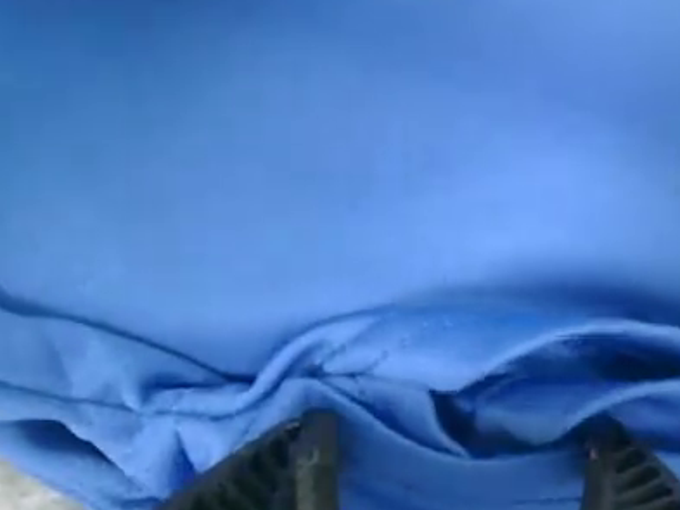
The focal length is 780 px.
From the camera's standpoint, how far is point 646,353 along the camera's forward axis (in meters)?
0.116

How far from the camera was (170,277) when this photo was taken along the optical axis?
0.389 feet

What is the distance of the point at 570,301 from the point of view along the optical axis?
0.392 feet

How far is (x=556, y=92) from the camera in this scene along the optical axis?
121 mm

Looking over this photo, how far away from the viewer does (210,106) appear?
0.390 feet

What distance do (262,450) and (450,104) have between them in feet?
0.193

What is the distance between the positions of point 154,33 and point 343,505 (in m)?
0.076

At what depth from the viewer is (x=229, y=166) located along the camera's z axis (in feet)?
0.391

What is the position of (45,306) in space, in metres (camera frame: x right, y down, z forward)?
(-0.043, 0.008, 0.119)

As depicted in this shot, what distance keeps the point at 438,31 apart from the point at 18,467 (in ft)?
0.298

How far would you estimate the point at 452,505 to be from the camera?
120 millimetres

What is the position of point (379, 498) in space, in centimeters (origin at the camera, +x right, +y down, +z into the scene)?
(0.6, 3.9, 12.1)

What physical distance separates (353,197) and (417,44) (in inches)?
0.98

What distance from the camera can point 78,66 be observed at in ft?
0.387

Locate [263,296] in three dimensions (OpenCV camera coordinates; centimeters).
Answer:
(-1.1, 0.6, 11.9)

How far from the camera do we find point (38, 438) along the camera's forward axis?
11.7cm

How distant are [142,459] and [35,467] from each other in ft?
0.054

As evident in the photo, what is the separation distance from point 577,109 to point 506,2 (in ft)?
0.065
